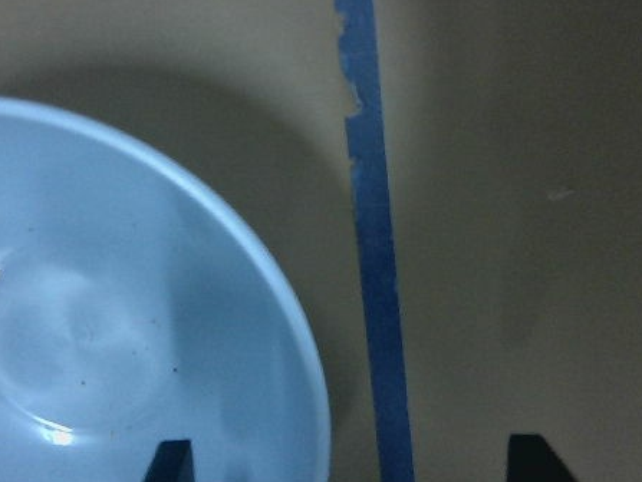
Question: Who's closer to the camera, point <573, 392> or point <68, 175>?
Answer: point <68, 175>

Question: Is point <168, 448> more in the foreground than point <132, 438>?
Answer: Yep

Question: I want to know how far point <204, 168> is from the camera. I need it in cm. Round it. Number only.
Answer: 18

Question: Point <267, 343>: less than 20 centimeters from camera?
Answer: Yep

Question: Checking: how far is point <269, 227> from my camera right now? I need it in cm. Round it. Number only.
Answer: 18

